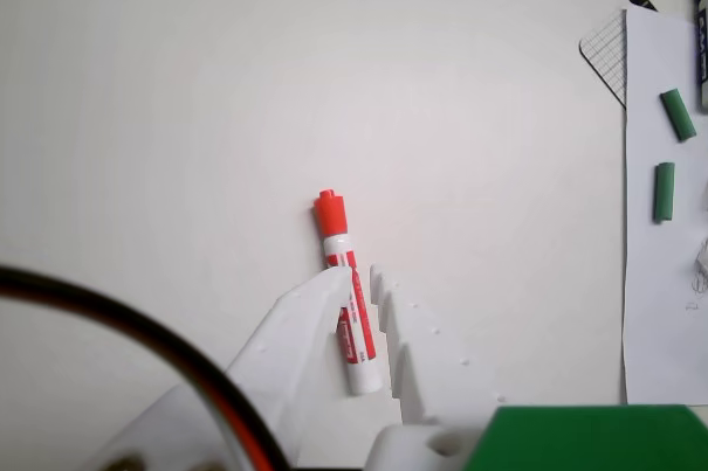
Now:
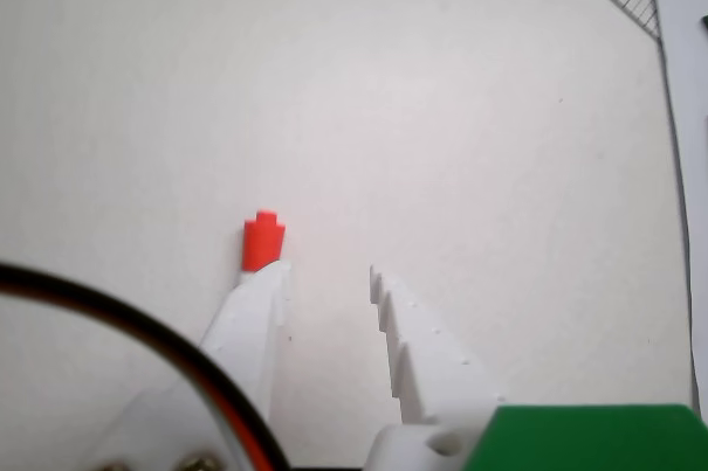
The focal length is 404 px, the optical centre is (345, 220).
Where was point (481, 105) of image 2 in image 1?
[487, 130]
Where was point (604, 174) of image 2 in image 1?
[569, 197]
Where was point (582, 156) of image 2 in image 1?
[555, 180]
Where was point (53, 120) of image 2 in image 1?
[167, 83]
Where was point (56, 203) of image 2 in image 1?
[161, 146]
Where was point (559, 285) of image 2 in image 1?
[526, 272]
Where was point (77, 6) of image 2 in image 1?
[197, 1]
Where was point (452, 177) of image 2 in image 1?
[459, 179]
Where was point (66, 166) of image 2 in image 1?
[172, 119]
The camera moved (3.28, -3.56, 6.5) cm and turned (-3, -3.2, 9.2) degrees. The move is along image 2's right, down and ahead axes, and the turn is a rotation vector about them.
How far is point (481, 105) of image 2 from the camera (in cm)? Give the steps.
In image 1: (487, 130)
Lens distortion: small
Without the rotation = (487, 130) rotated by (3, 3.2, -9.2) degrees = (496, 81)
Disparity in y = 81 - 105 = -24 px
Pixels from centre = 81 - 220 = -139 px
Depth = (focal length * move down - pixels from centre * move ahead) / disparity = (404 * (-3.56) - (-139) * 6.5) / (-24) = (-1438.24 - (-903.5)) / (-24) = -534.74 / (-24) = 22.3 cm
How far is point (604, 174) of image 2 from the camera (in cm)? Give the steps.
In image 1: (569, 197)
Lens distortion: small
Without the rotation = (569, 197) rotated by (3, 3.2, -9.2) degrees = (592, 136)
Disparity in y = 136 - 174 = -38 px
Pixels from centre = 136 - 220 = -84 px
Depth = (focal length * move down - pixels from centre * move ahead) / disparity = (404 * (-3.56) - (-84) * 6.5) / (-38) = (-1438.24 - (-546)) / (-38) = -892.24 / (-38) = 23.5 cm
